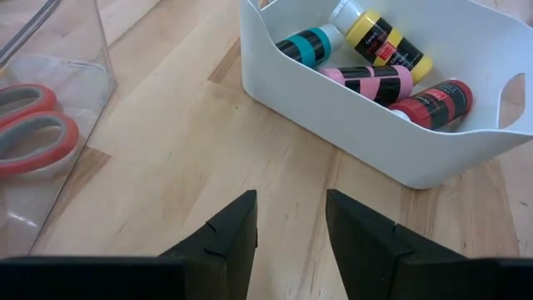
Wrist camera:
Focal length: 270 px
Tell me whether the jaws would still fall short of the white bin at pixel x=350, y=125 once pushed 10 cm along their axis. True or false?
false

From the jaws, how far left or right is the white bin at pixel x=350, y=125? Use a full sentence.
Laterally, the white bin at pixel x=350, y=125 lies away from the gripper tips by 0.044 m right.

